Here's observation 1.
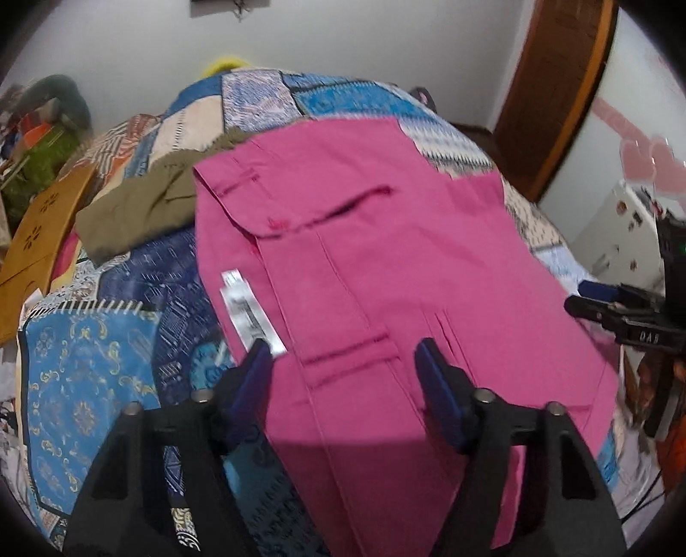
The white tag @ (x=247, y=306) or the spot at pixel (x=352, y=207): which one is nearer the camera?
the white tag @ (x=247, y=306)

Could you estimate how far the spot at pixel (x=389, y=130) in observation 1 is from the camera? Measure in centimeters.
35.9 centimeters

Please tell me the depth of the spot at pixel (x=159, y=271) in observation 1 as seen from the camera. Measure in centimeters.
20.8 centimeters

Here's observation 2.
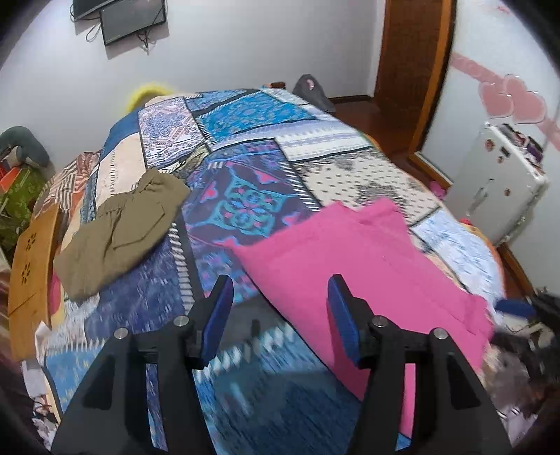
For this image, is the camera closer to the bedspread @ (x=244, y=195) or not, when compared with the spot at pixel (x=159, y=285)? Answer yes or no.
no

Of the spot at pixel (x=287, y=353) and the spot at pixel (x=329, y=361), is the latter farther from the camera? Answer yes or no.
no

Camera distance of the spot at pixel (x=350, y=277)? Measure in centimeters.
15.8 centimeters

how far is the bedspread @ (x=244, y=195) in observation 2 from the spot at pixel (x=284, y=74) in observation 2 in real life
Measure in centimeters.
160.7 centimeters

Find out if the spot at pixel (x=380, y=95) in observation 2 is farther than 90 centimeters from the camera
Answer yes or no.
yes

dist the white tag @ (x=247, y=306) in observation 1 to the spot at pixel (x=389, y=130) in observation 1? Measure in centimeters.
34.7 centimeters

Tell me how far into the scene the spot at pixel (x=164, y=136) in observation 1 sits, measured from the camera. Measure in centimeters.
40.7 centimeters

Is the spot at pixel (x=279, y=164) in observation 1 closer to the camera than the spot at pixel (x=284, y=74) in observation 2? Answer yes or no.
yes

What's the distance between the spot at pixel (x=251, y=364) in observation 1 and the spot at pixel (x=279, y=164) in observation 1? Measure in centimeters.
23.0 centimeters

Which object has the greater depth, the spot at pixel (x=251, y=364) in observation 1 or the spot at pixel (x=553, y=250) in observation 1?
the spot at pixel (x=553, y=250) in observation 1

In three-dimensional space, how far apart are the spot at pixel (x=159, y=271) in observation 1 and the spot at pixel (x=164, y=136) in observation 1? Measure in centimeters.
41.0 centimeters

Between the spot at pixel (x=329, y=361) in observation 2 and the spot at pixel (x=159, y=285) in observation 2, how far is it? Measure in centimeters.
20.2 centimeters

